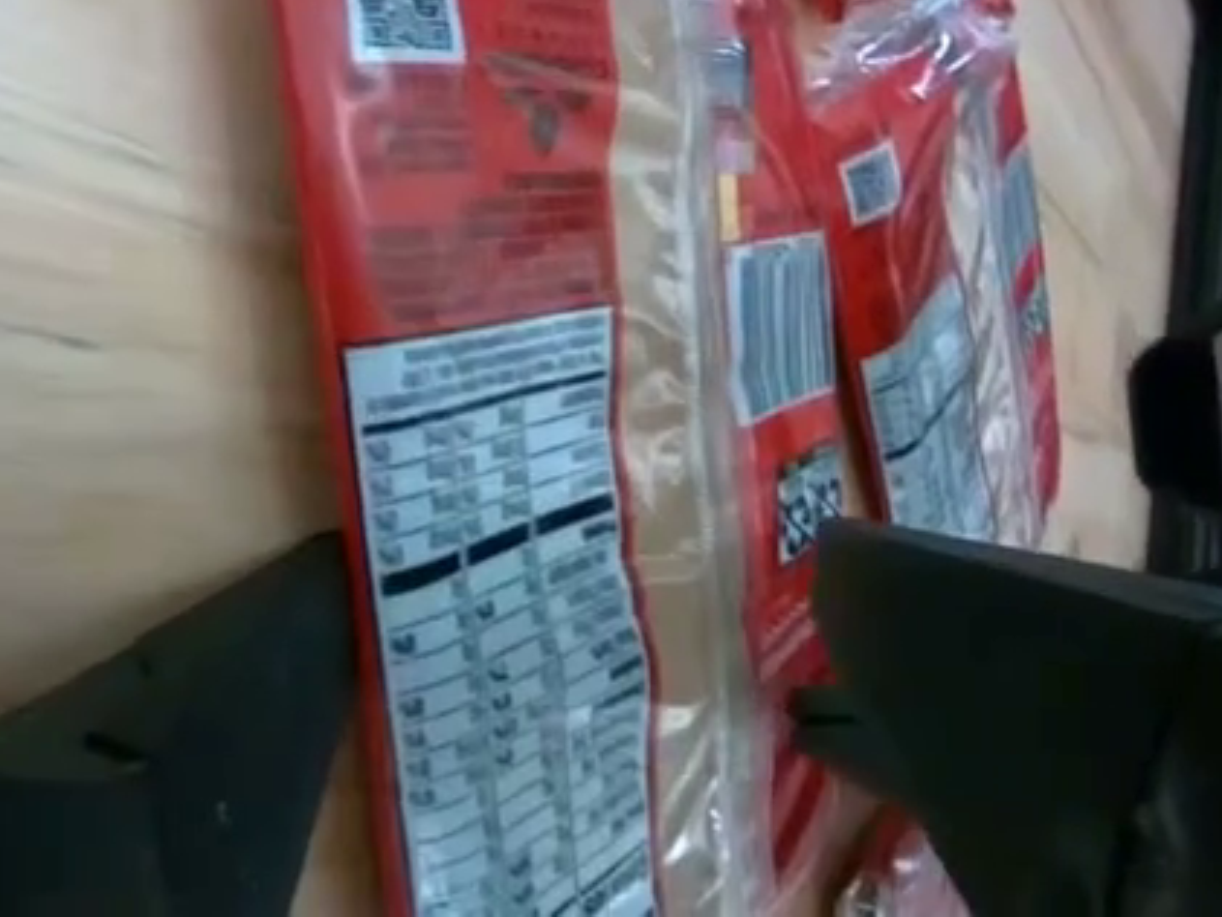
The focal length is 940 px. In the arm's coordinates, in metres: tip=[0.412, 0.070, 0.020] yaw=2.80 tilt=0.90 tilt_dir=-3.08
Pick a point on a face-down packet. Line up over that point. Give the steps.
Face-down packet: pixel (541, 454)
Spot straight below the gripper: (525, 561)
Gap right in the picture: about 0.003 m
Gap up in the picture: about 0.013 m
Picture right, in the arm's axes = (cos(yaw), sin(yaw)) = (cos(2.80), sin(2.80)) = (-0.942, 0.335)
Picture up, in the arm's axes = (-sin(yaw), cos(yaw)) = (-0.335, -0.942)
Move = gap right * picture right + gap up * picture up = 0.003 * (-0.942, 0.335) + 0.013 * (-0.335, -0.942) = (-0.007, -0.011) m
Target = tip + move = (0.412, 0.070) + (-0.007, -0.011) = (0.405, 0.059) m
Length of the move = sqrt((-0.007)^2 + (-0.011)^2) = 0.013 m
Lined up to begin with (within 0.02 m)? 0.013 < 0.02, so yes
